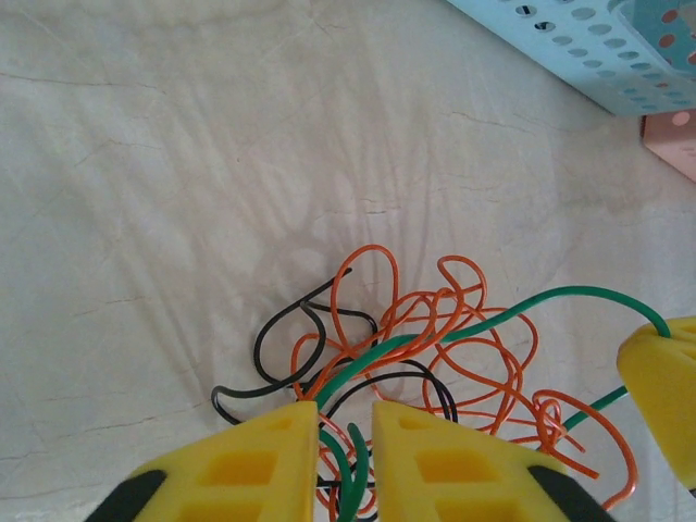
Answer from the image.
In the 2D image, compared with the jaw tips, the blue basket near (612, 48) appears higher.
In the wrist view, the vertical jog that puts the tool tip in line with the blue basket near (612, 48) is 7.5 cm up.
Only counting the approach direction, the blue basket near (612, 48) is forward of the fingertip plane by 14.0 cm.
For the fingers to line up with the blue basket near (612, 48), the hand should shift 11.9 cm right.
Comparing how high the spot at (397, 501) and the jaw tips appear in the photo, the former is lower.
